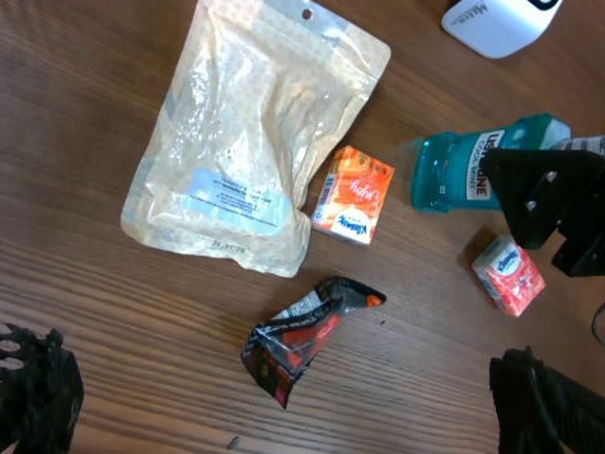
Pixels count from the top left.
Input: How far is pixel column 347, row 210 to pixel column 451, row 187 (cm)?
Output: 9.4 cm.
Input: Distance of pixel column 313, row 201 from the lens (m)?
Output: 0.370 m.
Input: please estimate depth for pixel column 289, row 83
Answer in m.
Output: 0.322 m.
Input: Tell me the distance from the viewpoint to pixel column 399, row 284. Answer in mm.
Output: 413 mm.
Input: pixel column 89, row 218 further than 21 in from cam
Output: No.
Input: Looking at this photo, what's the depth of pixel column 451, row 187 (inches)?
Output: 14.2 in.
